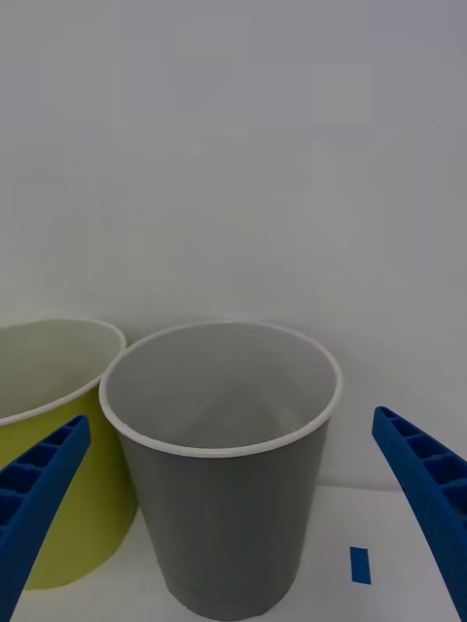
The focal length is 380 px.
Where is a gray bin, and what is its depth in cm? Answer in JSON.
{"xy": [223, 452], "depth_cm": 24.3}
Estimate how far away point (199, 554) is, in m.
0.312
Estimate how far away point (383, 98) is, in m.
0.321
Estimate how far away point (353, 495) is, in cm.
47.9
